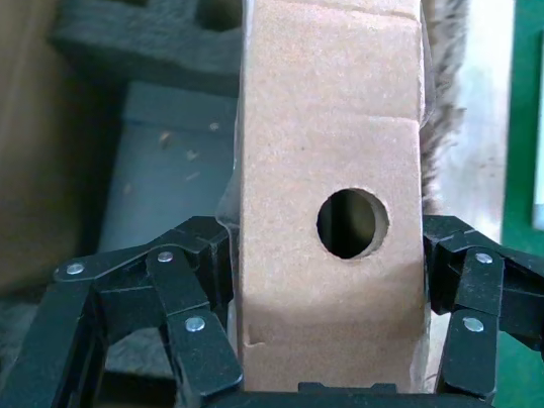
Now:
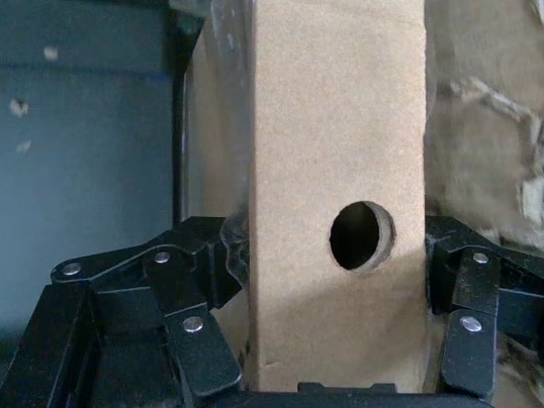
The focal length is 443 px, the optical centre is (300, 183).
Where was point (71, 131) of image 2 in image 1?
[216, 174]
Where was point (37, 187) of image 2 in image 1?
[191, 205]
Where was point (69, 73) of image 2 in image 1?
[222, 138]
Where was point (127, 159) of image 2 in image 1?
hidden
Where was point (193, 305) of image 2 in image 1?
on the gripper
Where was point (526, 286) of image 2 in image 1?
on the gripper
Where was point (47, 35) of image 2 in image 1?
[215, 116]
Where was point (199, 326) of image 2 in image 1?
on the gripper
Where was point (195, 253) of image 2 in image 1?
on the gripper
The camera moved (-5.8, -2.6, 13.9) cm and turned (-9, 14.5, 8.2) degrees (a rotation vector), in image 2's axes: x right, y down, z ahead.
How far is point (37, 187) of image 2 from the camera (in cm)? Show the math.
Match in image 1: (191, 205)
Lens distortion: small
Without the rotation = (191, 205) rotated by (9, -14.5, -8.2) degrees = (61, 159)
Disparity in y = 159 - 187 = -28 px
Pixels from centre = 159 - 183 = -24 px
Depth = (focal length · move down - pixels from centre · move ahead) / disparity = (443 · (-2.6) - (-24) · 13.9) / (-28) = (-1151.8 - (-333.6)) / (-28) = -818.2 / (-28) = 29.2 cm
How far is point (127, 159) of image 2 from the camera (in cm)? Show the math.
Match in image 1: hidden, so can't triangulate
Estimated depth ≈ 31.9 cm
